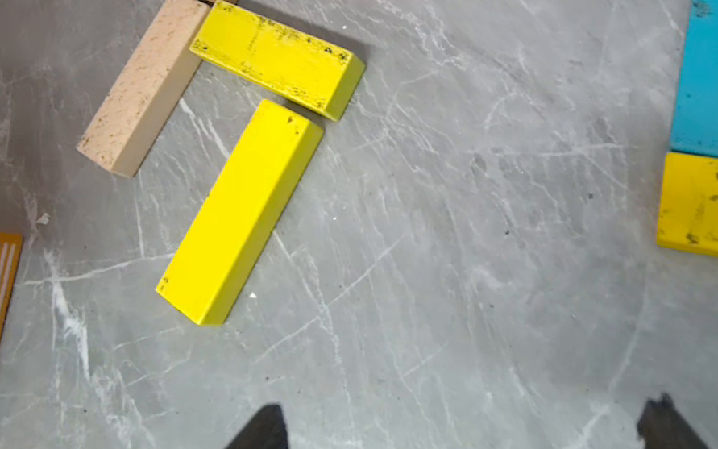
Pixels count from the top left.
**Question:** Camera distance of the surface at 346,62?
**Answer:** 0.242 metres.

**Question:** The surface at 123,434: less than 0.57 metres from camera?
**Answer:** Yes.

**Question:** Which of the two, the surface at 453,42 or the surface at 315,9, is further from the camera?
**Answer:** The surface at 315,9.

**Question:** Has the surface at 110,385 got more than 0.12 metres of space between it and the camera?
**Answer:** Yes.

**Question:** Distance of the surface at 260,216 from the lens?
**Answer:** 0.249 metres.

**Question:** Guess how far the surface at 282,327 is from the lens.
**Answer:** 0.249 metres.

**Question:** Taking depth into account, what's the distance between the surface at 282,327 and the surface at 346,62?
**Answer:** 0.109 metres.

